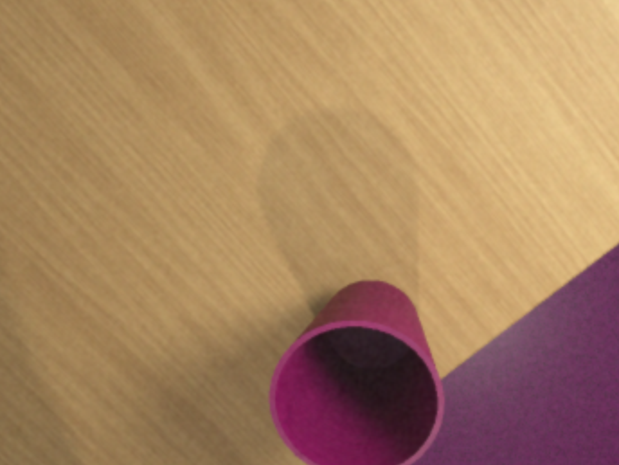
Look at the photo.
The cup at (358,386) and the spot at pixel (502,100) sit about 19 centimeters from each other.
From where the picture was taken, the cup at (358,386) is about 46 centimeters away.
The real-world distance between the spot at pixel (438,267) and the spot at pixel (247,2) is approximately 18 centimeters.
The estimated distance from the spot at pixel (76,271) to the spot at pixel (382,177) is 20 centimeters.
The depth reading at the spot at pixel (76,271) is 50 centimeters.
